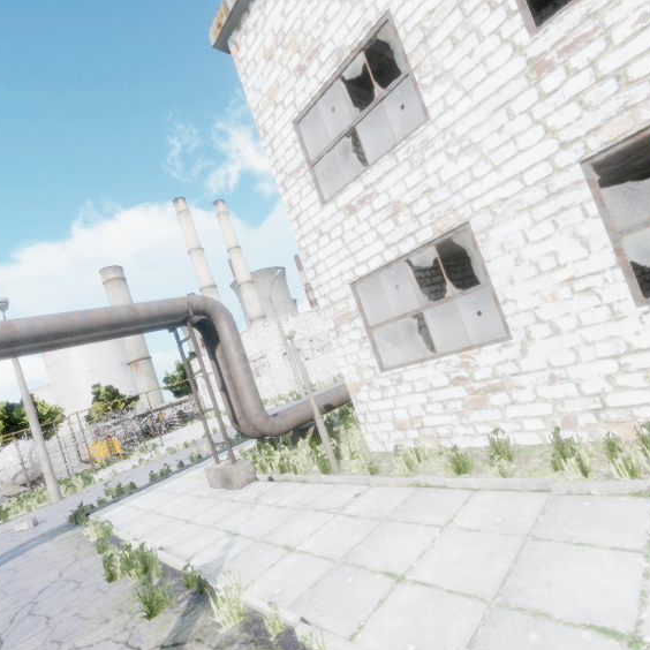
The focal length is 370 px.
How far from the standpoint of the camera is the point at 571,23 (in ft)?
16.6

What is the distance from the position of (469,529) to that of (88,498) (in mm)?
17743

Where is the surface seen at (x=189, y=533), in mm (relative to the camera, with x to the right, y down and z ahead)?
(-2814, 4330, 7388)

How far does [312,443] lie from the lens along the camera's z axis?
11066mm

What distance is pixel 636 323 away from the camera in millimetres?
5083

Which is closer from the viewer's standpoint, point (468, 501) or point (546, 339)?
point (468, 501)

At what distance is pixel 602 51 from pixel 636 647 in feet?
20.6

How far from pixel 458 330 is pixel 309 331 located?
2841 centimetres

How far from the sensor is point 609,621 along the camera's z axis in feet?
8.85

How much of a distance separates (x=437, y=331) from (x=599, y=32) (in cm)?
803

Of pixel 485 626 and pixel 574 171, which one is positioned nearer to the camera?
pixel 485 626

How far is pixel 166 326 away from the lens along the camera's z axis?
34.6 ft

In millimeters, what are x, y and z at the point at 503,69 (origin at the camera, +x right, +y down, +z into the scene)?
(2611, -3738, 5676)

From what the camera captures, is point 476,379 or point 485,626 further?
point 476,379

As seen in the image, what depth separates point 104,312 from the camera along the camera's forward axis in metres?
8.50

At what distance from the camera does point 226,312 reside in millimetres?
10647

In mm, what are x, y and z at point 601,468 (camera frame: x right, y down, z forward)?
(3578, 1877, 4819)

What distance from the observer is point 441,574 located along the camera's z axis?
3754mm

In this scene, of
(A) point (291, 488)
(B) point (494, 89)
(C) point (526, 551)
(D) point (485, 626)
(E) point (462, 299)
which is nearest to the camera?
(D) point (485, 626)

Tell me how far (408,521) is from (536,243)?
4.50m

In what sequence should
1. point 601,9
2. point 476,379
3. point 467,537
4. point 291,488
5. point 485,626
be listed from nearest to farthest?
point 485,626 < point 467,537 < point 601,9 < point 476,379 < point 291,488

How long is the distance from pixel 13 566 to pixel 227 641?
372 inches

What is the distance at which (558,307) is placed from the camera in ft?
18.6
